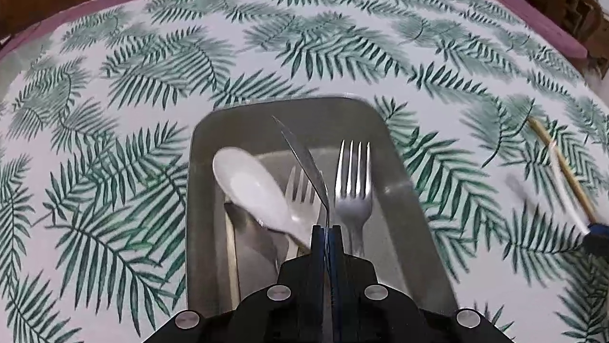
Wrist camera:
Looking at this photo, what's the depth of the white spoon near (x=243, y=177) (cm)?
18.2cm
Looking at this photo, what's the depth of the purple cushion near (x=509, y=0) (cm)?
96.9cm
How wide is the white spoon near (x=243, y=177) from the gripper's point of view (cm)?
2.6cm
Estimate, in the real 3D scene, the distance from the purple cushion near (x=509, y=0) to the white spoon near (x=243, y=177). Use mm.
1364mm
